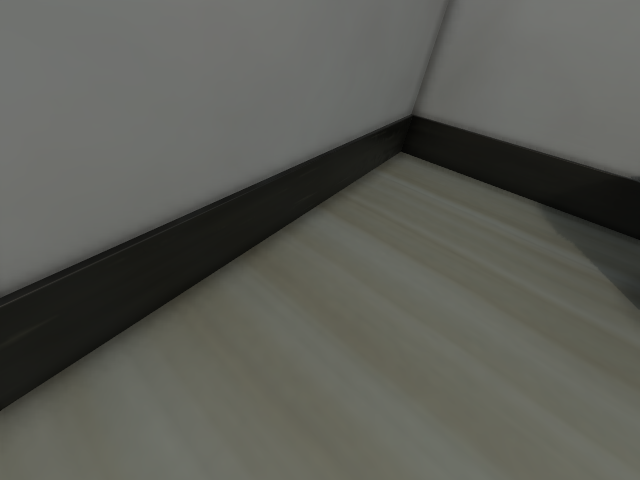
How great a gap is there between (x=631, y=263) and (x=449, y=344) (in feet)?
1.512

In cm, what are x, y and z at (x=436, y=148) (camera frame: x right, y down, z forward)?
(32.9, -25.8, 66.5)

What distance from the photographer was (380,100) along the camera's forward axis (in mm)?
496

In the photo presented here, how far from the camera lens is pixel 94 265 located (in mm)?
215

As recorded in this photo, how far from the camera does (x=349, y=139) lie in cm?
47.6

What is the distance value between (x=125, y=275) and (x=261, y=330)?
15.6 cm

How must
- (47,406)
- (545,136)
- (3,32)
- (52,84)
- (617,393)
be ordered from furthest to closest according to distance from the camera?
(545,136), (617,393), (47,406), (52,84), (3,32)

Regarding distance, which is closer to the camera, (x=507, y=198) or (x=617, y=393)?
(x=617, y=393)

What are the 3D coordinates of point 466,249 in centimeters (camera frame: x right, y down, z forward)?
(26.9, 1.7, 43.2)

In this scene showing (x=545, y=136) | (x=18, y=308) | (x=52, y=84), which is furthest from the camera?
(x=545, y=136)

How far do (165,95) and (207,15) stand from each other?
0.075 meters

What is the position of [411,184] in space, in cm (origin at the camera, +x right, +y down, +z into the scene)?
(22.9, -13.9, 58.9)

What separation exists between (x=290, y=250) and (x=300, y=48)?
0.271 m

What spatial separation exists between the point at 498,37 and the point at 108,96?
699mm

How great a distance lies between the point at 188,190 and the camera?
0.262 meters

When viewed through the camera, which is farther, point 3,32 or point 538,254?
point 538,254

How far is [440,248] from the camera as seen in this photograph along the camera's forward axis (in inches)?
16.83

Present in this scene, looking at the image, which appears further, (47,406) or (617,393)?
(617,393)

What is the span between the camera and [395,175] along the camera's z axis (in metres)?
0.615

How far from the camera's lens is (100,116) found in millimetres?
178

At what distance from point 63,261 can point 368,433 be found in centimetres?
31.8

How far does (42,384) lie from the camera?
0.231 m

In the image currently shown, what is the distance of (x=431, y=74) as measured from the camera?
1.960 feet
